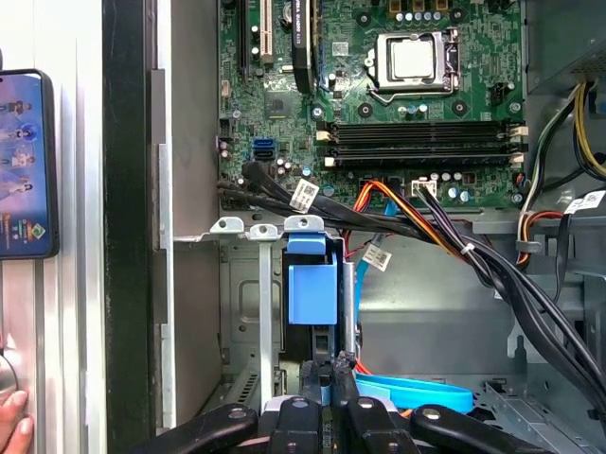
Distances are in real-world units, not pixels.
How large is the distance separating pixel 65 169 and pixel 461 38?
1.183 feet

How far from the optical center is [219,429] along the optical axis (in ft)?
0.320

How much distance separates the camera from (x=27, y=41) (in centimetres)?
33.8

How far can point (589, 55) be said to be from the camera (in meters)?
0.241

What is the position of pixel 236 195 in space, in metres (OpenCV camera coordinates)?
(-0.047, -0.025, 0.262)

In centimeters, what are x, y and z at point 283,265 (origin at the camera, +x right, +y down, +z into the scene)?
(-0.9, 1.5, 16.9)

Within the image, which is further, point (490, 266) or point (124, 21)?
point (490, 266)

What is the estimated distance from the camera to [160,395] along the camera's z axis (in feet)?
0.515

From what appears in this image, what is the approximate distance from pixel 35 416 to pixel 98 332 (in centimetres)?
9.9

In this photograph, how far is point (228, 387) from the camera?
300mm

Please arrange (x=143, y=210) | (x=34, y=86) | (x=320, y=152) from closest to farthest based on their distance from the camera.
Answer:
(x=143, y=210), (x=320, y=152), (x=34, y=86)

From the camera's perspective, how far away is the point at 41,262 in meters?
0.339

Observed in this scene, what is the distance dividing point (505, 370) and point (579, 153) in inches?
7.23

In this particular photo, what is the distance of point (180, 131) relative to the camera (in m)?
0.221

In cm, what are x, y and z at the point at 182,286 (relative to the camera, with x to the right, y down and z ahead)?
(-7.4, 3.3, 22.8)

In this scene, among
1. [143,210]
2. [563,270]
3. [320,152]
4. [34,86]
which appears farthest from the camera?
[34,86]

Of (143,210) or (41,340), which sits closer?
(143,210)

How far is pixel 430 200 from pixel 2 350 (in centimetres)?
39.5

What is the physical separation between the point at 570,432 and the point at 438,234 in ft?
0.505

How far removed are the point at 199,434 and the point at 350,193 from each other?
0.762ft

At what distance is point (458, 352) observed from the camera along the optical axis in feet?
1.039

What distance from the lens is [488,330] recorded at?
1.037 feet

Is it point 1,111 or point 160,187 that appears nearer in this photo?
point 160,187
